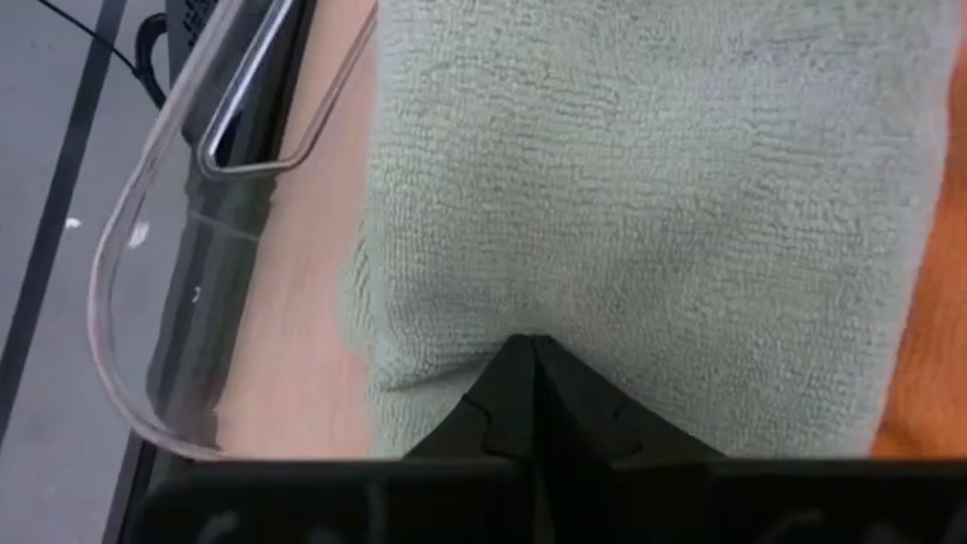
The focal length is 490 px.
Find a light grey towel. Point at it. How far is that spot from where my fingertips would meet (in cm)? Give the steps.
Where the fingertips would meet: pixel (533, 362), depth ≈ 11.0 cm
Light grey towel: pixel (656, 163), depth ≈ 9.0 cm
Ahead = object depth - fingertip depth = 9.0 - 11.0 = -2.0 cm
Right of the fingertips ≈ 2.1 cm
Down from the fingertips ≈ -4.0 cm
Distance = √(ahead² + right² + down²) = √((-2.0)² + 2.1² + (-4.0)²) = 4.9 cm
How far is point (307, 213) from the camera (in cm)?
19.4
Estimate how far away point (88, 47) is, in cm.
129.7
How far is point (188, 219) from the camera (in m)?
0.188
